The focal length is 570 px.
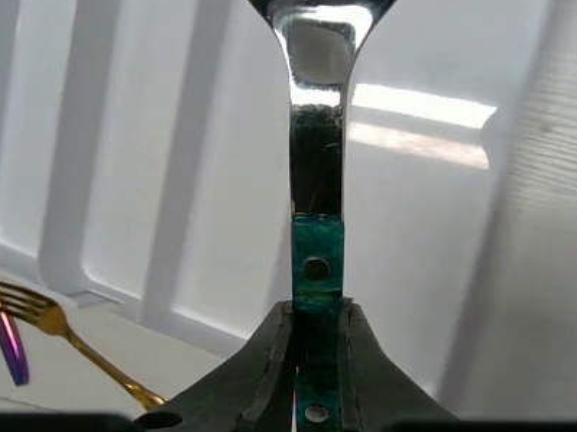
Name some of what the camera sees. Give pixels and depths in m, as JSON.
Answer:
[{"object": "teal handle", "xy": [318, 242], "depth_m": 0.127}]

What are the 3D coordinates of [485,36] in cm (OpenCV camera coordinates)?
(10.0, -9.1, 28.6)

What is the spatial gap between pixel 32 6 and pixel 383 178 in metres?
0.280

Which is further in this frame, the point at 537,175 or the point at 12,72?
the point at 12,72

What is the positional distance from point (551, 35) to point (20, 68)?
13.83 inches

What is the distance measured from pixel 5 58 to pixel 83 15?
99mm

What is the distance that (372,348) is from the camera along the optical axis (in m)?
0.107

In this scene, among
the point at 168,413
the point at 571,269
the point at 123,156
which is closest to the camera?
the point at 168,413

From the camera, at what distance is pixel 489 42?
28.5 centimetres

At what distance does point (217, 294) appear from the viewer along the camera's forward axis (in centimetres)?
36.1

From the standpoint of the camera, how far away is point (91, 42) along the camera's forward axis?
369 mm

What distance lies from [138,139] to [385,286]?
0.188m

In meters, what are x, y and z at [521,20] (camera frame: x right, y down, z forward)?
(0.116, -0.097, 0.278)

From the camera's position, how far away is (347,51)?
4.52 inches

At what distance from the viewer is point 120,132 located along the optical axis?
1.270ft

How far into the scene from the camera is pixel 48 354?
1.415 ft

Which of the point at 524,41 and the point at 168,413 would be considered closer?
the point at 168,413

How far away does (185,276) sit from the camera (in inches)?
14.56
